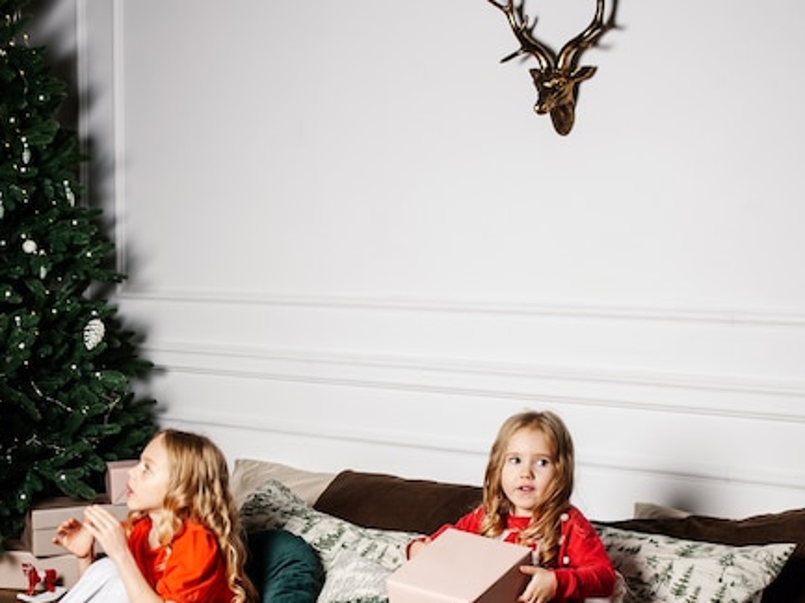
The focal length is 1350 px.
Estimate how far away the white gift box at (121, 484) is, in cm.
421.9
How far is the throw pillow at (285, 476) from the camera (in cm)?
412.9
